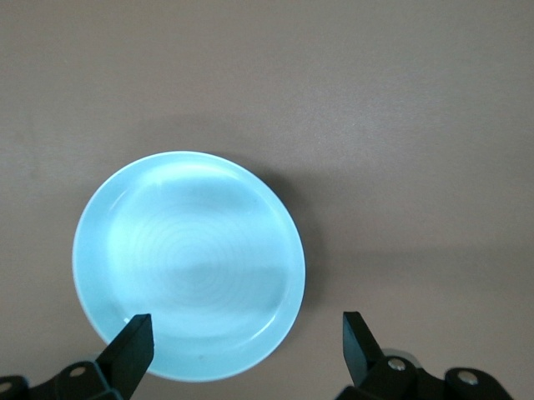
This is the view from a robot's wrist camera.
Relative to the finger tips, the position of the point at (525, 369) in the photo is lower.
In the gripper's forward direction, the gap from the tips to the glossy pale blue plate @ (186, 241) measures 11.3 cm.
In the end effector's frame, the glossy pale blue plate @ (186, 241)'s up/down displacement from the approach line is 1.3 cm up.
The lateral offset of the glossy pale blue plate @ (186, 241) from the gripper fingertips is 5.8 cm left.
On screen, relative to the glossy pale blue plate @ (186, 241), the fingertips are lower.
